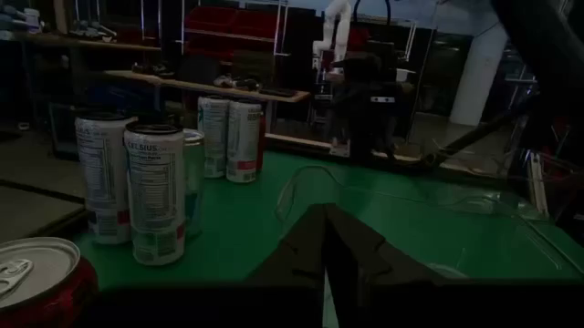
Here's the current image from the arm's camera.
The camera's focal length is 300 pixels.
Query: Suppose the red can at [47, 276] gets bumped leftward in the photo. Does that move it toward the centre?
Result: no
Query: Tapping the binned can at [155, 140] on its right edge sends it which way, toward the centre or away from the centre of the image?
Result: away from the centre
